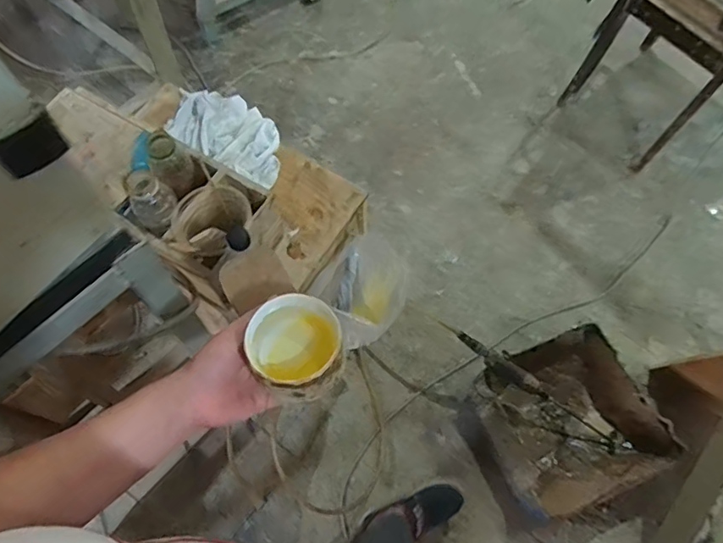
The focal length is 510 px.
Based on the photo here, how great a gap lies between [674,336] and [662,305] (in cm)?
10.5

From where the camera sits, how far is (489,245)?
1583 mm

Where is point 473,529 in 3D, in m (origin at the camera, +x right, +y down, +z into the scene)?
(0.262, 0.612, 1.228)

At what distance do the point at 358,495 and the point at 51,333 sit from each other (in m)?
0.934

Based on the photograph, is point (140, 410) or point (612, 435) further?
point (612, 435)

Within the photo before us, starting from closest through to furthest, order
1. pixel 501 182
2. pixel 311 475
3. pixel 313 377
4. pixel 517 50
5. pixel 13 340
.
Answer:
pixel 313 377, pixel 13 340, pixel 311 475, pixel 501 182, pixel 517 50

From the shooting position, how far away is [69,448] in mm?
368

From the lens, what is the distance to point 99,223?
44.5cm

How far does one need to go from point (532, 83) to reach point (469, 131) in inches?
11.60

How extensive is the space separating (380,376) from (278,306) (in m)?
1.017

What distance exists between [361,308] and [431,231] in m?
0.522

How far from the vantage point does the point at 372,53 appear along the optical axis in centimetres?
189.4

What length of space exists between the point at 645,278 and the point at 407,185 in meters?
0.749

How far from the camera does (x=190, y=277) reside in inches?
30.64

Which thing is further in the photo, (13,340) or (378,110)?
(378,110)

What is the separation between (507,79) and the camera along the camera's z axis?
1.860 meters

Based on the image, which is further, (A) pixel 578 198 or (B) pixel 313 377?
(A) pixel 578 198

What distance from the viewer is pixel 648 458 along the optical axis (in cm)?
124.9

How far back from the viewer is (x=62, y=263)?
436mm

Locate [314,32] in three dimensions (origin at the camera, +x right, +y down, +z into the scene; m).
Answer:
(-0.181, -0.893, 1.934)

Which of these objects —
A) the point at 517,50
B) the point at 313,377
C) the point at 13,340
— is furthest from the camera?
the point at 517,50

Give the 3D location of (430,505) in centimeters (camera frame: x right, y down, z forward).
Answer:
(15.0, 51.8, 114.2)

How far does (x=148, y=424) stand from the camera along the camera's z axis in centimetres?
39.8
